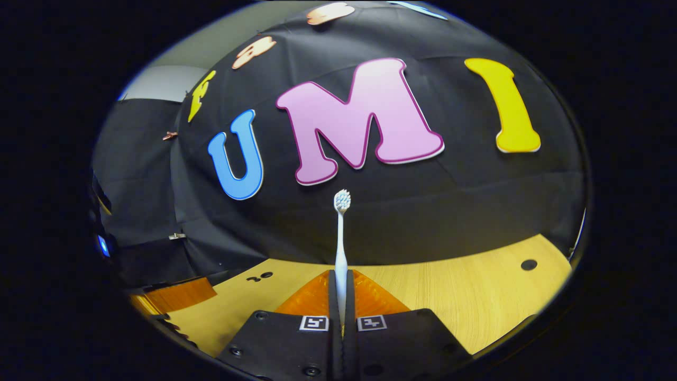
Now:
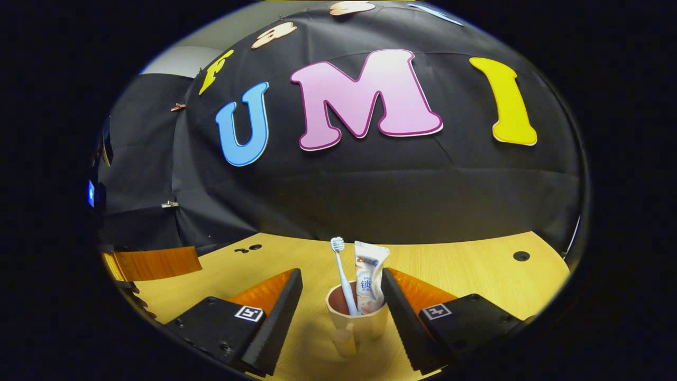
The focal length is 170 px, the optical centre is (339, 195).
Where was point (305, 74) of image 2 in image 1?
[291, 99]
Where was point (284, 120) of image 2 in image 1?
[276, 152]
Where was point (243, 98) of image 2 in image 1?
[232, 128]
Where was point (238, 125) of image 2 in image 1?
[231, 157]
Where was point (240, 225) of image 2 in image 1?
[249, 253]
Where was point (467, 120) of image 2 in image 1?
[469, 135]
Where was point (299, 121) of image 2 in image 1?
[292, 152]
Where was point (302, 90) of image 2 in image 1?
[291, 118]
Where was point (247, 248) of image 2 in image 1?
[259, 277]
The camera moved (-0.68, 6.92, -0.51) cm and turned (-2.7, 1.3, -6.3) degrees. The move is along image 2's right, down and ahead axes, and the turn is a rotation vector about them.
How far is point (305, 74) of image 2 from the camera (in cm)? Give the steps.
Same point in image 1: (291, 99)
Lens distortion: too large to triangulate
Depth ≈ 35.7 cm
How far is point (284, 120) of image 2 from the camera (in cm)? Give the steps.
Same point in image 1: (276, 152)
Lens distortion: too large to triangulate
Depth ≈ 42.8 cm
